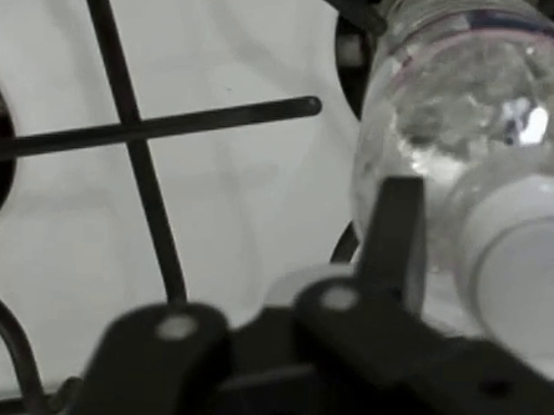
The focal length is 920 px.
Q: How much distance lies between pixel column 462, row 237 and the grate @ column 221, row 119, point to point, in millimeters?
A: 176 mm.
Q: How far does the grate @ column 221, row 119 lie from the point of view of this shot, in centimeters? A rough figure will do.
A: 32 cm.
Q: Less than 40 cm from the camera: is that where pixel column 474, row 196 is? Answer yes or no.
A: Yes.
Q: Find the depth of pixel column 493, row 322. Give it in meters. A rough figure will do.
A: 0.15 m.
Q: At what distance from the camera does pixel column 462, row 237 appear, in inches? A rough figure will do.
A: 6 in.
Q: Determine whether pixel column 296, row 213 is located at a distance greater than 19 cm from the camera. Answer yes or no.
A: Yes.
